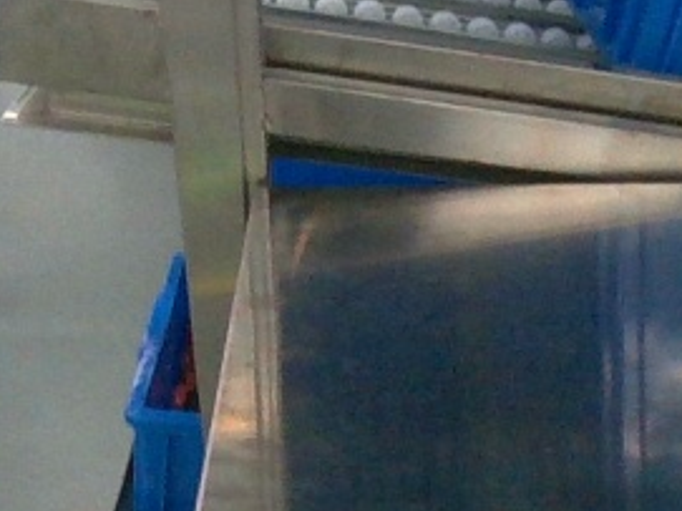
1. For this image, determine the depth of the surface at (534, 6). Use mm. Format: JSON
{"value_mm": 1123}
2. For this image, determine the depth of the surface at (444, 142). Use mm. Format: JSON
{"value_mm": 754}
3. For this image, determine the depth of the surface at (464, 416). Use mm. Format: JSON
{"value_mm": 482}
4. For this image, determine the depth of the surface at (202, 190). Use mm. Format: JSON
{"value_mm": 741}
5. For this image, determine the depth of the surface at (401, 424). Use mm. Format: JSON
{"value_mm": 479}
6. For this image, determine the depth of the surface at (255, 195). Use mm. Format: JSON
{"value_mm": 736}
